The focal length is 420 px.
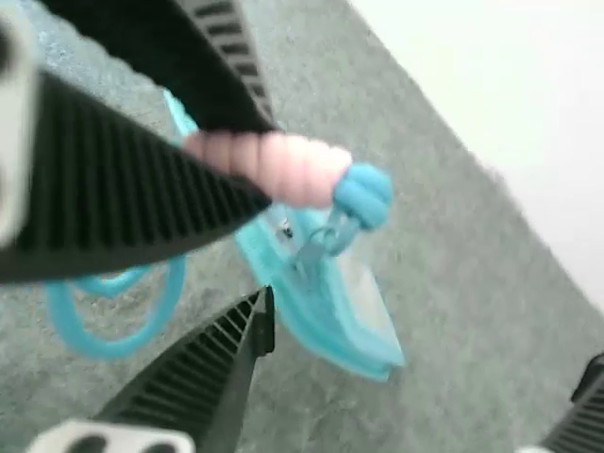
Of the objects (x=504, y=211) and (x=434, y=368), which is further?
(x=504, y=211)

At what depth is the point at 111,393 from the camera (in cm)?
24.8

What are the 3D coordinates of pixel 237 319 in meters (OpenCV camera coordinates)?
(-0.020, 0.025, 0.115)

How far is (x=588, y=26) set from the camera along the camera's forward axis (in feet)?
1.25

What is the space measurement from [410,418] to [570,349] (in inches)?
6.95

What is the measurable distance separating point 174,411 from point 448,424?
27.1 cm

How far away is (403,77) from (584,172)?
0.686 feet

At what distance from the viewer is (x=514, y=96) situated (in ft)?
1.43

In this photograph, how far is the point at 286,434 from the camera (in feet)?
0.87

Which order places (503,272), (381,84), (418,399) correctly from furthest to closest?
(381,84)
(503,272)
(418,399)

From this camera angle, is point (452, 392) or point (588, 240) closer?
point (452, 392)

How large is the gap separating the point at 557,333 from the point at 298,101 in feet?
1.03

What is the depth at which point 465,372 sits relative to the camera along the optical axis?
12.85 inches

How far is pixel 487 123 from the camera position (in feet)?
1.49

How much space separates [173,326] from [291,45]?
0.31 meters

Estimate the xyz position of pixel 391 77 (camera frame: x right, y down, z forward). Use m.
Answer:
(0.090, -0.165, 0.472)

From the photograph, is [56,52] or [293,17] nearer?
[56,52]

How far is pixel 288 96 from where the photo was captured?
408mm

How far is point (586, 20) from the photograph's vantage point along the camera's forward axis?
37.9 centimetres

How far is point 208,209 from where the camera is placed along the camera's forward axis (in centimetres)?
10.0

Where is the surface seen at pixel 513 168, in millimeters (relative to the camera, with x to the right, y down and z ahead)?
(214, -62, 449)

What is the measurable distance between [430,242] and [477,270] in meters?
0.05

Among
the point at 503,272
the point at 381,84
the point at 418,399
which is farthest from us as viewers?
the point at 381,84
